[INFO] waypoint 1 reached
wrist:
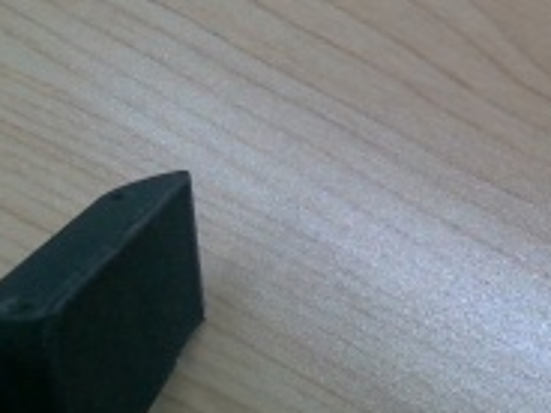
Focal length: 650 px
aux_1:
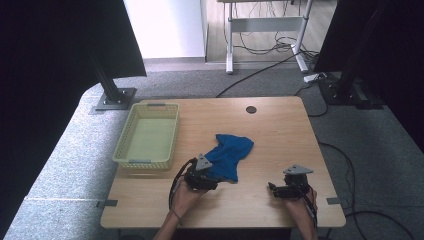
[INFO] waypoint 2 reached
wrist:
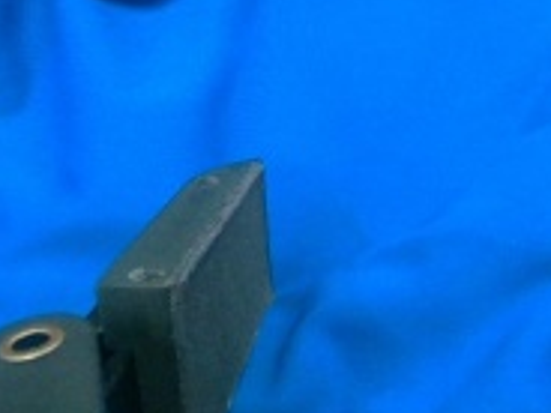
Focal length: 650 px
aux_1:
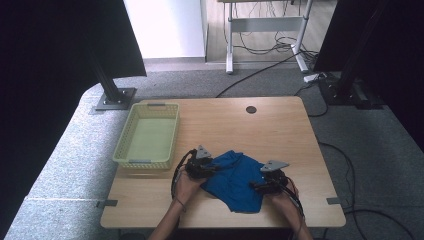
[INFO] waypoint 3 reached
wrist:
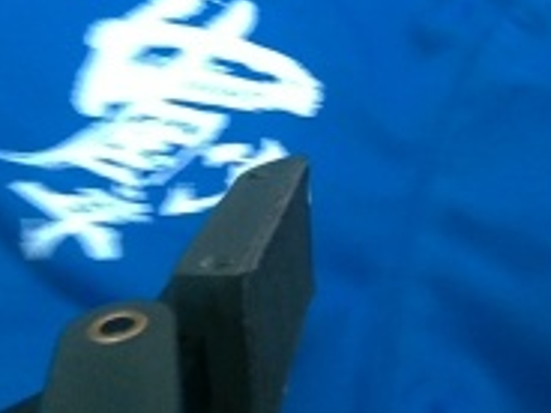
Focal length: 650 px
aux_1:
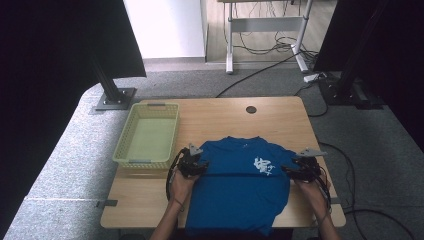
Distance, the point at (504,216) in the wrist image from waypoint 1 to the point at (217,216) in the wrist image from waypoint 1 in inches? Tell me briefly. 2 in or so.
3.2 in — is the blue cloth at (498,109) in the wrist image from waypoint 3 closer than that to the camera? no
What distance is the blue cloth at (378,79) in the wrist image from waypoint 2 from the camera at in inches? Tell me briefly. 5 in or so.
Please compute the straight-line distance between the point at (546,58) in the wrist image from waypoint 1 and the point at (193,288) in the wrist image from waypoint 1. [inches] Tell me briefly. Best guess: 3 in.
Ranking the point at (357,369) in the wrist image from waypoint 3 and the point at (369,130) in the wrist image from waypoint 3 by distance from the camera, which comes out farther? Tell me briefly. Farther: the point at (369,130) in the wrist image from waypoint 3
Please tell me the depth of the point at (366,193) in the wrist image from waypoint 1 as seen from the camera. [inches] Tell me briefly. Looks like 4 in.
